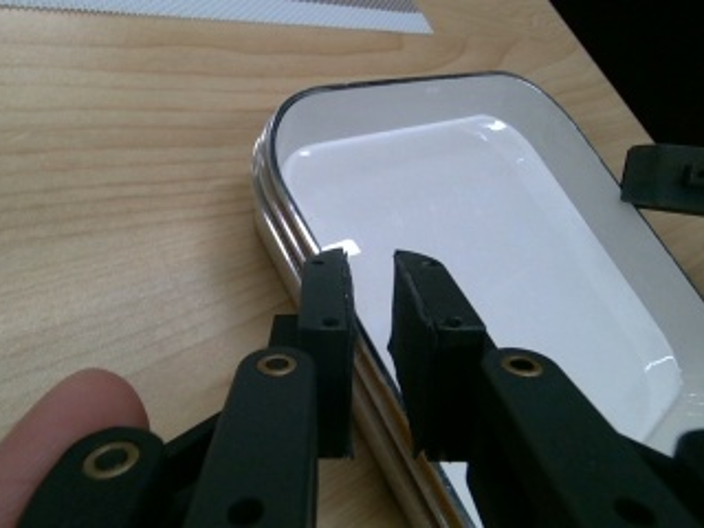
Where in the image can you see any tray? 478,210
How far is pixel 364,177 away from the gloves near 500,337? I can't tell, because I don't see any gloves.
